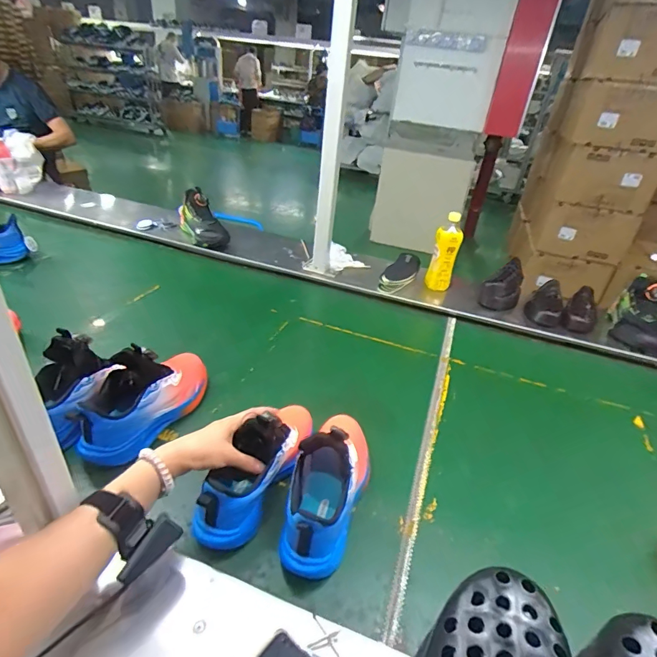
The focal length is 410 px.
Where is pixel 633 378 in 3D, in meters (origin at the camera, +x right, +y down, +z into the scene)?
(0.701, 0.116, 0.939)

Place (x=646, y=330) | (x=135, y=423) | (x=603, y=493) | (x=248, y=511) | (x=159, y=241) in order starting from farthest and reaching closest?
1. (x=159, y=241)
2. (x=646, y=330)
3. (x=603, y=493)
4. (x=135, y=423)
5. (x=248, y=511)

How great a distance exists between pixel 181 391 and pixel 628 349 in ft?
3.485

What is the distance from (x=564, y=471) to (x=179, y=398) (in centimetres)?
68.0

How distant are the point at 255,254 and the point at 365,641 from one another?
39.63 inches

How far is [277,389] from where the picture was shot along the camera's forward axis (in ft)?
2.674

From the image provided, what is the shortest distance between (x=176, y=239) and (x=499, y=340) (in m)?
1.006

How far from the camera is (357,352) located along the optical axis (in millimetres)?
940

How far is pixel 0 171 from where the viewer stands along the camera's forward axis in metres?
1.514

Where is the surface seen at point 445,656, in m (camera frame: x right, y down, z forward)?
(0.070, 0.196, 0.244)

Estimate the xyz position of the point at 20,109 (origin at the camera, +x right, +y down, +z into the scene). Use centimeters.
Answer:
(-164.4, -116.9, 217.6)

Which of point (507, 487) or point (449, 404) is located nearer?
point (507, 487)

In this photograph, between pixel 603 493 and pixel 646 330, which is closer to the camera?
pixel 603 493

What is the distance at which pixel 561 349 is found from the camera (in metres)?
1.013

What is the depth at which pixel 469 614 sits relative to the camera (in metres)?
0.257

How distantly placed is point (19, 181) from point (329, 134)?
1253 millimetres

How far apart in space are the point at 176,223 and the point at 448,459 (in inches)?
44.69

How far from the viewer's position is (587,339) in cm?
104.4

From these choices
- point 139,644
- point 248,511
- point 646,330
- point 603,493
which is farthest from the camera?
point 646,330

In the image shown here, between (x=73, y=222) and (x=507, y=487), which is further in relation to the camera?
(x=73, y=222)

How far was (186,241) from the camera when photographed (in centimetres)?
127.3

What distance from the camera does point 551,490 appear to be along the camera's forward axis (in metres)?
0.677

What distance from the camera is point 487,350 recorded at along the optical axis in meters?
0.987
